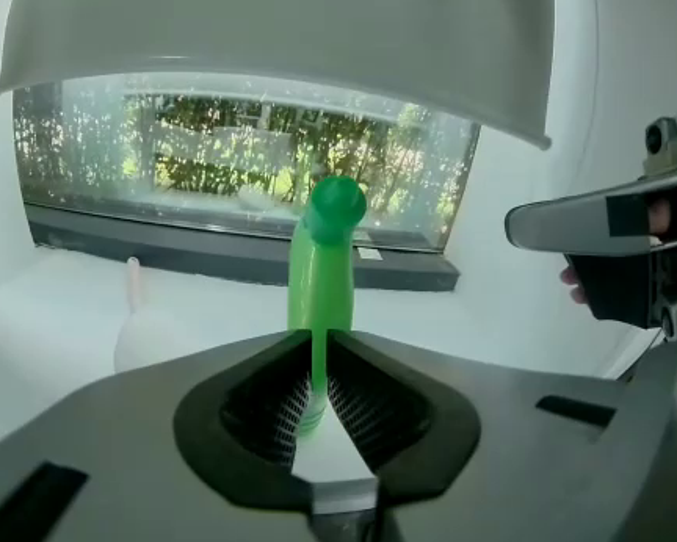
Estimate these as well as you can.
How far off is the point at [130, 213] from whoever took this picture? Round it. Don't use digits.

Thirty-eight centimetres.

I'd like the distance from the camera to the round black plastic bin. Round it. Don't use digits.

Can't see any round black plastic bin.

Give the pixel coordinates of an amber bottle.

Not in frame.

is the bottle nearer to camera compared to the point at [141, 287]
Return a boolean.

True

